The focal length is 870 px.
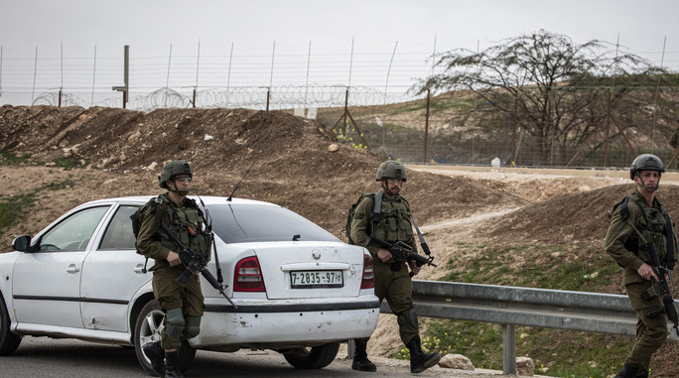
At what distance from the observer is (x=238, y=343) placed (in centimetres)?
664

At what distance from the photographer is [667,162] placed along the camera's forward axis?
78.6 ft

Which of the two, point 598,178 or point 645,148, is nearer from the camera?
point 598,178

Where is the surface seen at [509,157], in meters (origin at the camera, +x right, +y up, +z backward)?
(4.94, 0.92, -25.33)

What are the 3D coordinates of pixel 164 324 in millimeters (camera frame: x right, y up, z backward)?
(-1366, -1060, -6811)

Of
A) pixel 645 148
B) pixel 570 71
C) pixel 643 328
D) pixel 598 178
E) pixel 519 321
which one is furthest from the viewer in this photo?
pixel 570 71

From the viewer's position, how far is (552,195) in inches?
846

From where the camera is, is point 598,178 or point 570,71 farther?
point 570,71

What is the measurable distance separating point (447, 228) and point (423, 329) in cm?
515

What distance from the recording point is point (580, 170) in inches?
938

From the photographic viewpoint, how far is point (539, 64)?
31125 mm

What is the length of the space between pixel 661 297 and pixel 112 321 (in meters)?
4.37

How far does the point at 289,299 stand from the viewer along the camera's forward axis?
268 inches

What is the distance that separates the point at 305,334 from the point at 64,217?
2.84 metres

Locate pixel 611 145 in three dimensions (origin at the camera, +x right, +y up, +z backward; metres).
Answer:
(7.72, 1.24, -24.69)

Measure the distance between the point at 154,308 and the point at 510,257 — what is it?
25.8ft

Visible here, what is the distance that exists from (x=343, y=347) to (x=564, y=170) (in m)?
14.1

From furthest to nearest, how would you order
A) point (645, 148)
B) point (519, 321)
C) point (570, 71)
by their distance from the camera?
point (570, 71) > point (645, 148) > point (519, 321)

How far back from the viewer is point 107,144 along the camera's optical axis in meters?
28.8

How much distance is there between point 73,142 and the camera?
1189 inches

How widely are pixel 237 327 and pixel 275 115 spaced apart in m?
20.9

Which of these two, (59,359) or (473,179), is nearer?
(59,359)

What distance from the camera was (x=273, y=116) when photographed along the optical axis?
27.1m
